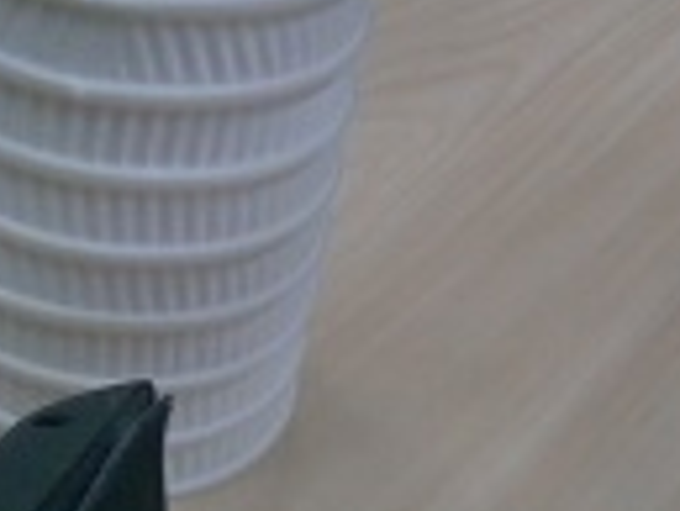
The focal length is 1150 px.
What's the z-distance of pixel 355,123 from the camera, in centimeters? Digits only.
35.7

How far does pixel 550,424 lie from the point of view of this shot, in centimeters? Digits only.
26.6

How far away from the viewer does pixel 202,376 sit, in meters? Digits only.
0.213

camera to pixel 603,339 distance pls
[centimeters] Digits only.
29.5

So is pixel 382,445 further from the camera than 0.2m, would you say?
yes

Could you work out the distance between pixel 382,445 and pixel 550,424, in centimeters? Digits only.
4.3

